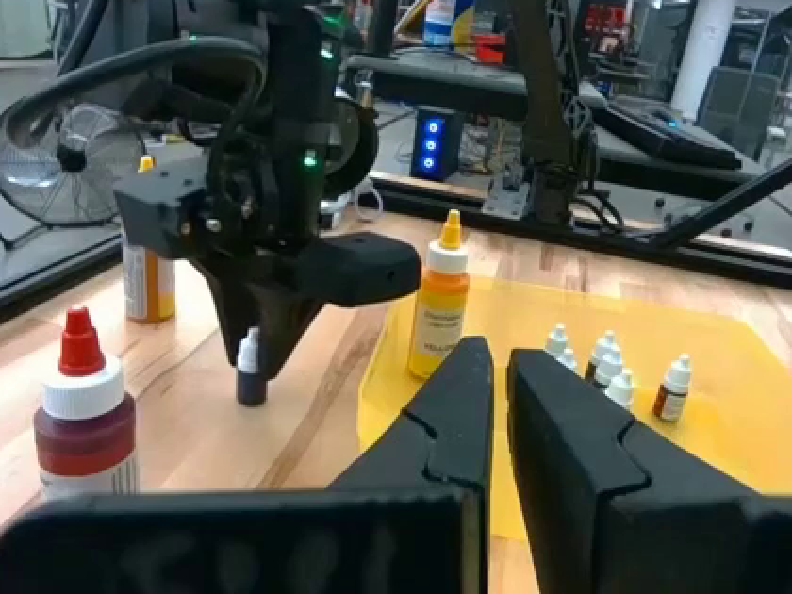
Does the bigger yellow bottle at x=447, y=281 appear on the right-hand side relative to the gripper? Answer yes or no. No.
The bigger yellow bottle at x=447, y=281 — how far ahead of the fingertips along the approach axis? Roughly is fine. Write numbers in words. Twenty-six centimetres.
